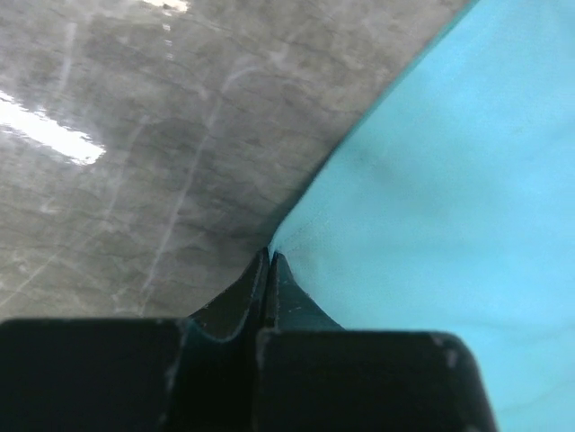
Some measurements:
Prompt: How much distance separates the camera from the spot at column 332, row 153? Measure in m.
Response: 0.148 m

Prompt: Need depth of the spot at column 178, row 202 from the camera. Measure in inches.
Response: 5.3 in

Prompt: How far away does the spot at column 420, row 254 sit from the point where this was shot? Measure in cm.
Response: 18.3 cm

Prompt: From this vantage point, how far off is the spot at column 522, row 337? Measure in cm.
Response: 24.6 cm

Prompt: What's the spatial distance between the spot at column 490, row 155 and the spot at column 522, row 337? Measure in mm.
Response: 151 mm

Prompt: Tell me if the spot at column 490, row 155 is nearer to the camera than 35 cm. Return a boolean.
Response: true

